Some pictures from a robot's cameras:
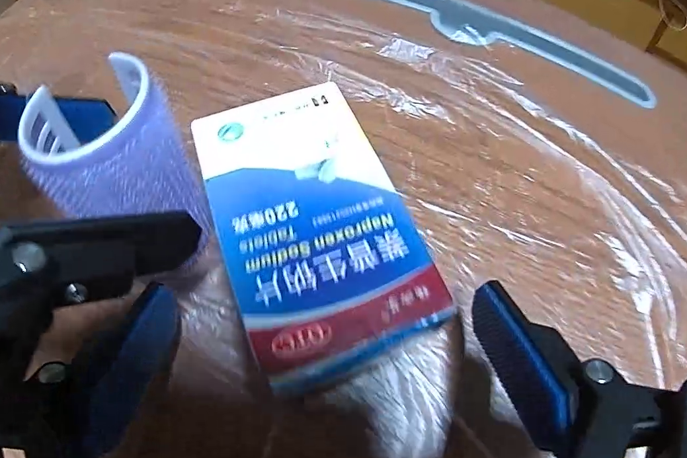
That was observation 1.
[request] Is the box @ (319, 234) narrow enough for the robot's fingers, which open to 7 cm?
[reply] Yes
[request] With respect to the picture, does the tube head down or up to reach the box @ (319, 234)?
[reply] down
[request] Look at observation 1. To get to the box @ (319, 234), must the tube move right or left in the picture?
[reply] right
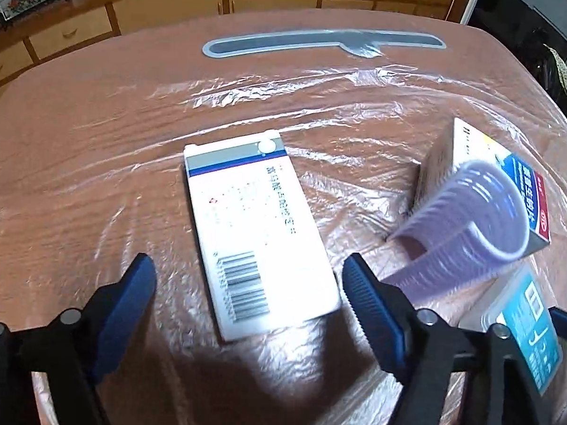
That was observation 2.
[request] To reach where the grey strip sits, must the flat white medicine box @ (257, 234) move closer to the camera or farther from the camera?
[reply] farther
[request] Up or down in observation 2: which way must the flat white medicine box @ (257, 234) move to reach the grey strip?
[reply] up
